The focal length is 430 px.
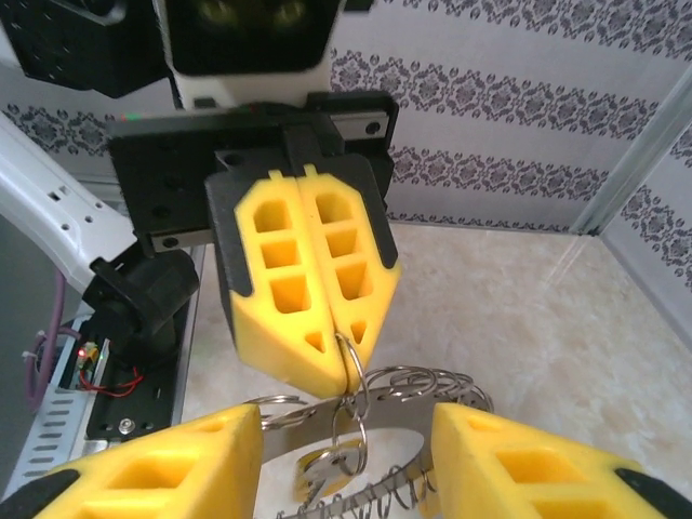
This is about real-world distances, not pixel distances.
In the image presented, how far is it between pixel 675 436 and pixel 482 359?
24.5 centimetres

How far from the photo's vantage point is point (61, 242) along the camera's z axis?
337 mm

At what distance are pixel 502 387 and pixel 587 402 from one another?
0.11m

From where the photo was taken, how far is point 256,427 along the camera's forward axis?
8.9 cm

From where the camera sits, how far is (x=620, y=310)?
26.04 inches

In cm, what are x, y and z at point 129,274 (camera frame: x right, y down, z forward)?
(-18.2, 0.8, 35.6)

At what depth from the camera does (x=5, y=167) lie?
0.32m

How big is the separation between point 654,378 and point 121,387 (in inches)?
26.05

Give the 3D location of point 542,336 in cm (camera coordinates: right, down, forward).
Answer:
(27.3, 10.1, 59.0)

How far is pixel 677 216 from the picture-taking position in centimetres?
70.1

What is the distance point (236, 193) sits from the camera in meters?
0.12

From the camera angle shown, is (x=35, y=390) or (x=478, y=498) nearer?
(x=478, y=498)

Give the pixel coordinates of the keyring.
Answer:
(348,430)

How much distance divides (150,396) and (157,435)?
0.39 metres

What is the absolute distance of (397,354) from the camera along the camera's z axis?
0.52m

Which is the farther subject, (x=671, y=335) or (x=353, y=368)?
(x=671, y=335)

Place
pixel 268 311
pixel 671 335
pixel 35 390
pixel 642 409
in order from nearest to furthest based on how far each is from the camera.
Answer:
pixel 268 311 < pixel 35 390 < pixel 642 409 < pixel 671 335

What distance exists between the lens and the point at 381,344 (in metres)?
0.53
